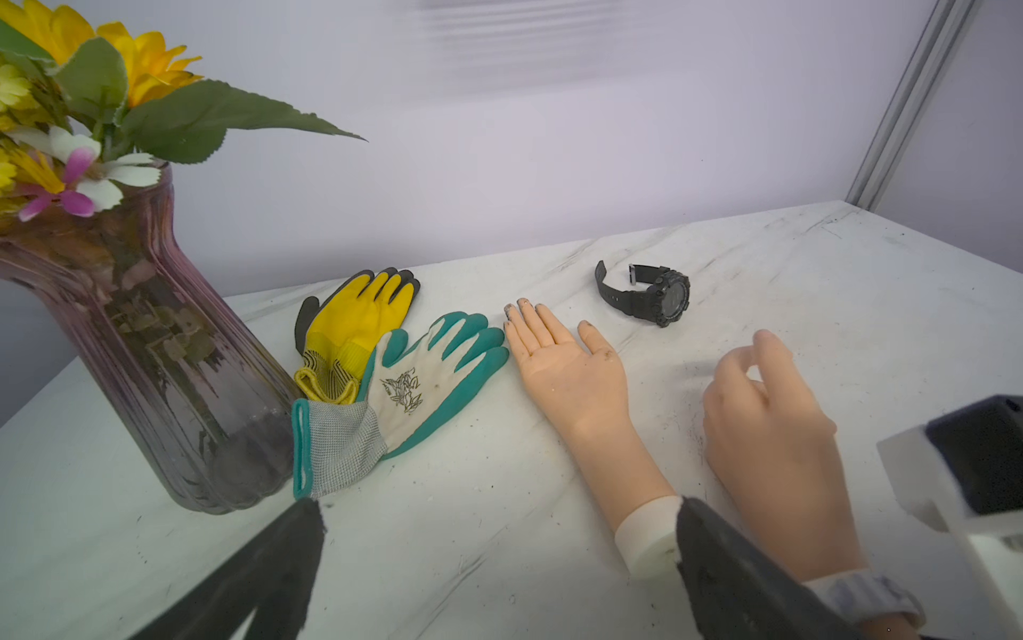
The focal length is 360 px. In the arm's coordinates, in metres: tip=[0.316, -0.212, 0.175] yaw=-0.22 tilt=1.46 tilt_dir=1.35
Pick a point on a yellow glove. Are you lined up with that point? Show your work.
Yellow glove: pixel (339, 329)
Spot straight below the gripper: below the picture
Gap right in the picture ≈ -0.188 m
Gap up in the picture ≈ 0.273 m
Picture right, in the arm's axes = (cos(yaw), sin(yaw)) = (cos(-0.22), sin(-0.22)) = (0.976, -0.218)
Picture up, in the arm's axes = (-sin(yaw), cos(yaw)) = (0.218, 0.976)
Move = gap right · picture right + gap up · picture up = -0.188 · (0.976, -0.218) + 0.273 · (0.218, 0.976) = (-0.124, 0.307) m
Goal = tip + move = (0.316, -0.212) + (-0.124, 0.307) = (0.192, 0.095) m
Length of the move = √((-0.124)² + 0.307²) = 0.331 m
Lined up (within 0.02 m)? 0.331 ≥ 0.02, so no
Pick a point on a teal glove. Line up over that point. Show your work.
Teal glove: pixel (421, 381)
Spot straight below the gripper: below the picture
Gap right in the picture ≈ -0.082 m
Gap up in the picture ≈ 0.194 m
Picture right, in the arm's axes = (cos(yaw), sin(yaw)) = (cos(-0.22), sin(-0.22)) = (0.976, -0.218)
Picture up, in the arm's axes = (-sin(yaw), cos(yaw)) = (0.218, 0.976)
Move = gap right · picture right + gap up · picture up = -0.082 · (0.976, -0.218) + 0.194 · (0.218, 0.976) = (-0.038, 0.207) m
Goal = tip + move = (0.316, -0.212) + (-0.038, 0.207) = (0.278, -0.005) m
Length of the move = √((-0.038)² + 0.207²) = 0.210 m
Lined up to begin with (within 0.02 m)? 0.210 ≥ 0.02, so no
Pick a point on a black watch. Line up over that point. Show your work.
Black watch: pixel (658, 305)
Spot straight below the gripper: below the picture
Gap right in the picture ≈ 0.153 m
Gap up in the picture ≈ 0.258 m
Picture right, in the arm's axes = (cos(yaw), sin(yaw)) = (cos(-0.22), sin(-0.22)) = (0.976, -0.218)
Picture up, in the arm's axes = (-sin(yaw), cos(yaw)) = (0.218, 0.976)
Move = gap right · picture right + gap up · picture up = 0.153 · (0.976, -0.218) + 0.258 · (0.218, 0.976) = (0.206, 0.218) m
Goal = tip + move = (0.316, -0.212) + (0.206, 0.218) = (0.522, 0.006) m
Length of the move = √(0.206² + 0.218²) = 0.300 m
Lined up to begin with (within 0.02 m)? 0.300 ≥ 0.02, so no
